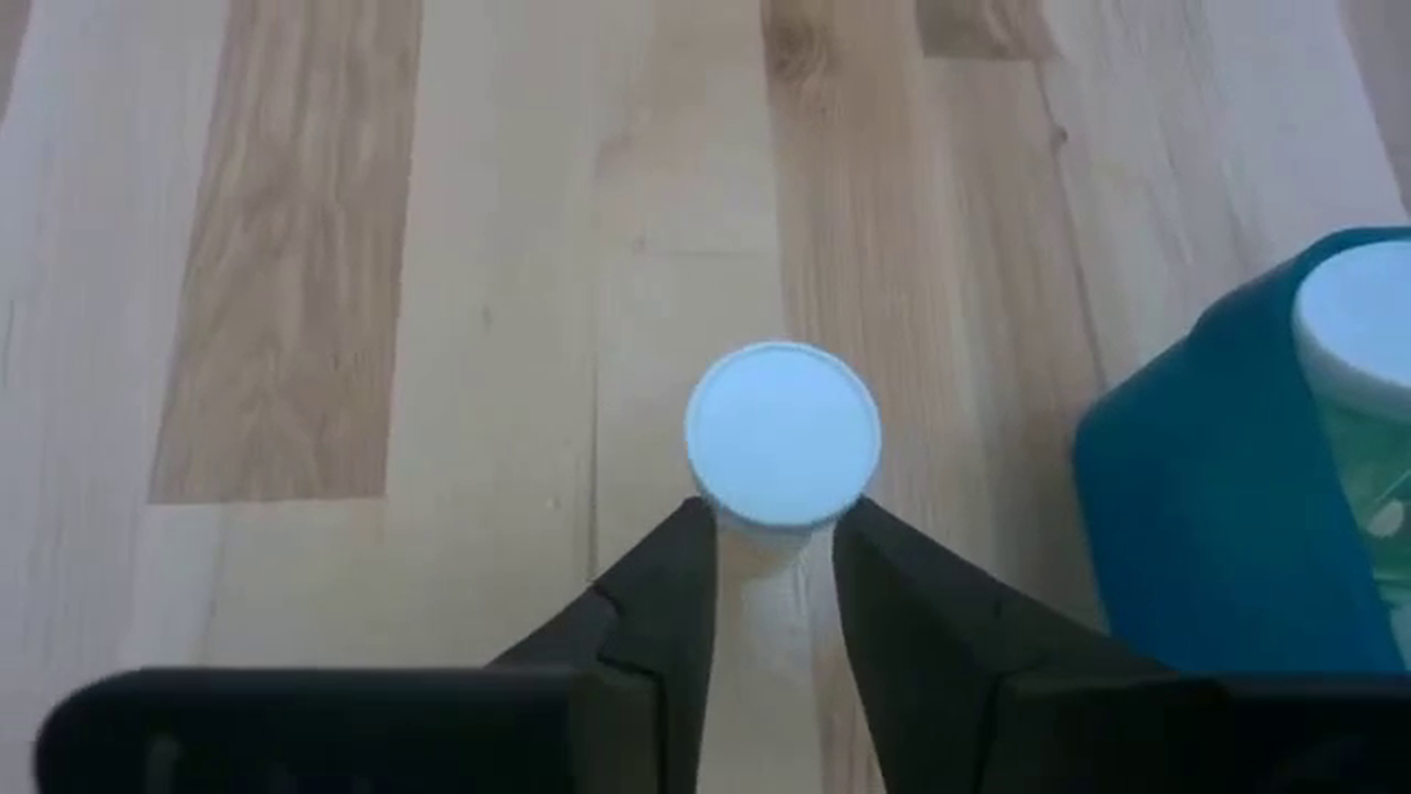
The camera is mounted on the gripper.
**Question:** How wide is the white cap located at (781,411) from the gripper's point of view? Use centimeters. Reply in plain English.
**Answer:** The span of the white cap located at (781,411) from edge to edge is 2.6 cm.

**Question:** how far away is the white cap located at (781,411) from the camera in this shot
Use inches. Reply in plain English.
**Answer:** The distance from the camera to the white cap located at (781,411) is 3.8 in.

